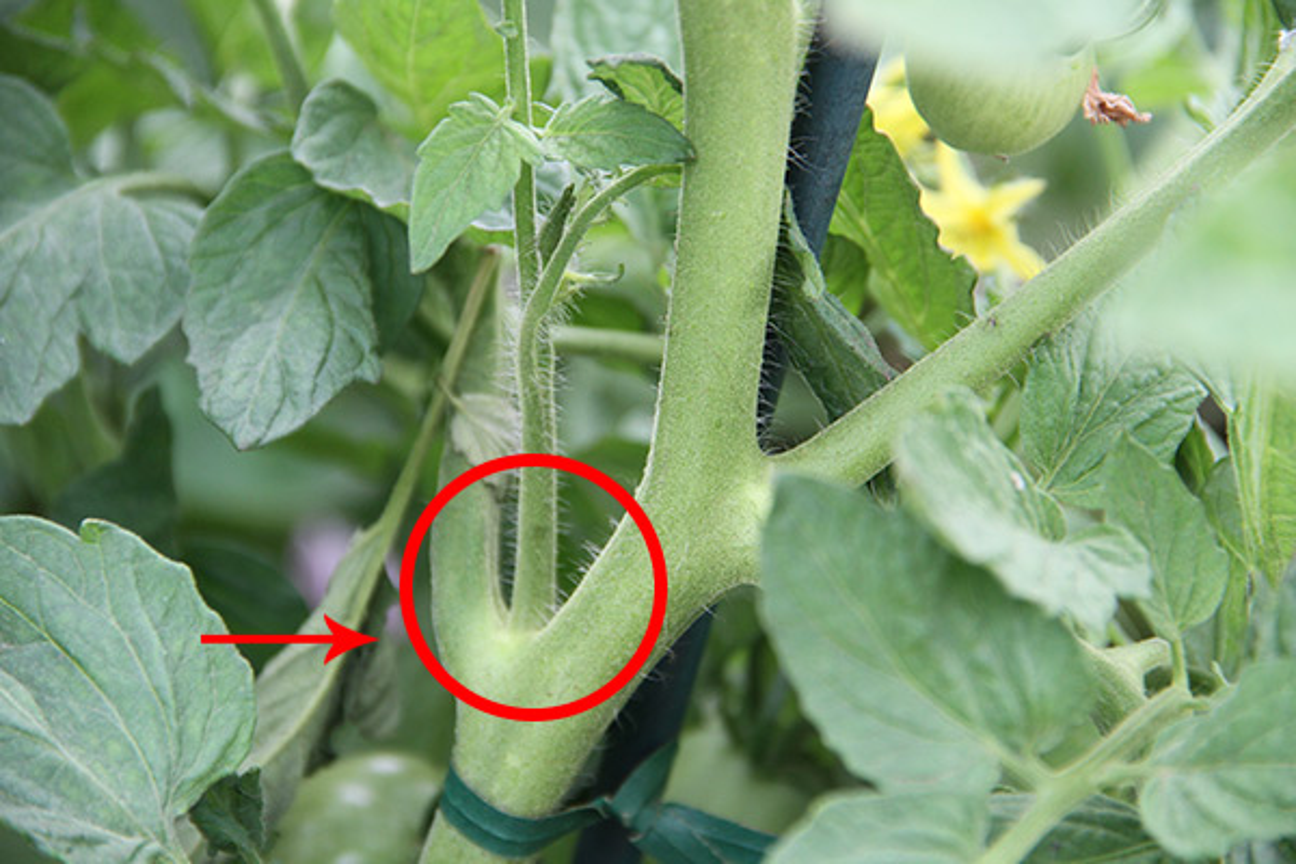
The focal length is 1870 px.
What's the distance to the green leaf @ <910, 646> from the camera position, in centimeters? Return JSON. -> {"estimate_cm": 18.8}
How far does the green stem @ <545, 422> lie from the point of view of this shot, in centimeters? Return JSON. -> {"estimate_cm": 24.8}
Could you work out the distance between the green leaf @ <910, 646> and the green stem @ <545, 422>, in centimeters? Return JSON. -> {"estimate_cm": 7.6}
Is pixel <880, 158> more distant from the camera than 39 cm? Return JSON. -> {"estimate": false}
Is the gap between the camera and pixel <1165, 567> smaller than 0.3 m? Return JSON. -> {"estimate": true}
